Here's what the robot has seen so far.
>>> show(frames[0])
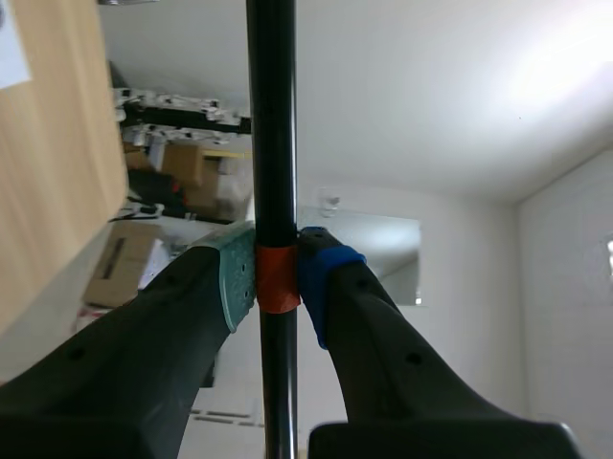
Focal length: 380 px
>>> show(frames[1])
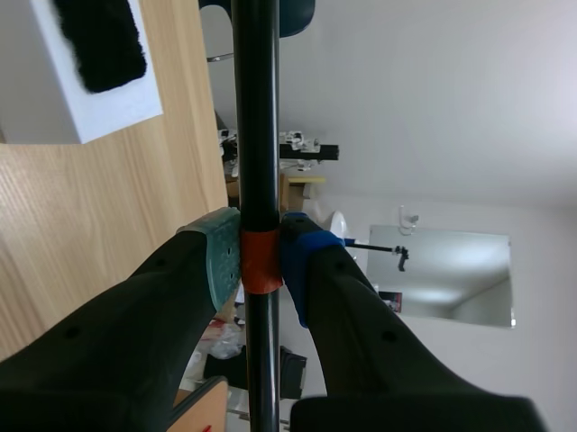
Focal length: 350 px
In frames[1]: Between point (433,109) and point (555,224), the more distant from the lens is point (555,224).
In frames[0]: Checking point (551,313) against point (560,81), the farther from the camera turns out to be point (551,313).
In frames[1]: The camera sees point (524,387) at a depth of 7 ft.
